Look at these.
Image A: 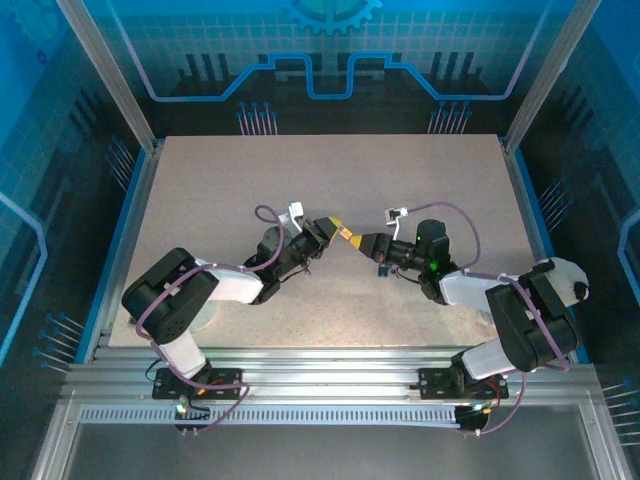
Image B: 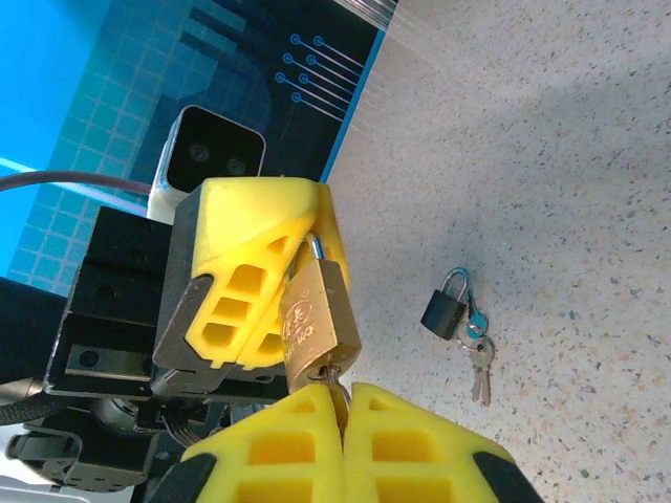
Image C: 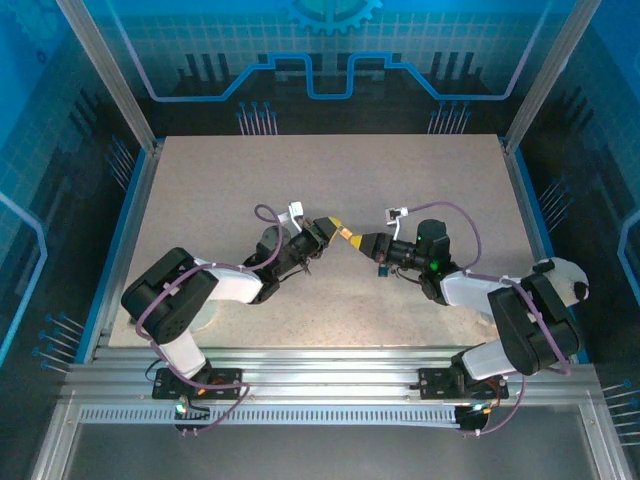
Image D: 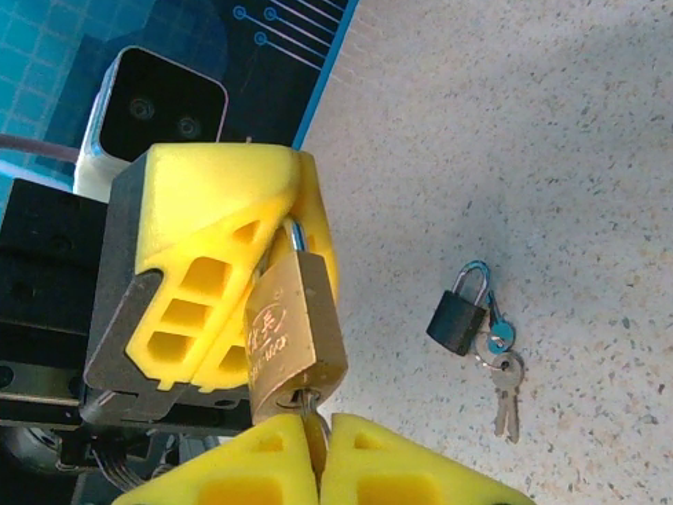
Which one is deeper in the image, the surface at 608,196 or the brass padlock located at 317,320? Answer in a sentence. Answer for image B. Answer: Given the brass padlock located at 317,320 and the surface at 608,196, the farther one from the lens is the surface at 608,196.
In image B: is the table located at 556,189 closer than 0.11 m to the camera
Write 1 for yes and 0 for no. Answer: 0
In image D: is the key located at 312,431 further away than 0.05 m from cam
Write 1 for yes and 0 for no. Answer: 1
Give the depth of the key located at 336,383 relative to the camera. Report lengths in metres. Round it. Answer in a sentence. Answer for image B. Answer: From where the picture was taken, the key located at 336,383 is about 0.09 m away.
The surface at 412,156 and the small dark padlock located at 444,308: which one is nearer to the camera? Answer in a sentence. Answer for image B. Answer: Between the surface at 412,156 and the small dark padlock located at 444,308, the one closer to the camera is the small dark padlock located at 444,308.
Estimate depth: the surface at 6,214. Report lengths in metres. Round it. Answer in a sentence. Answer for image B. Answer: In camera coordinates, the surface at 6,214 has a depth of 0.62 m.
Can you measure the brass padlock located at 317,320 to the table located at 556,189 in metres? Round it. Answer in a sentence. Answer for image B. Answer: The distance of the brass padlock located at 317,320 from the table located at 556,189 is about 0.22 m.
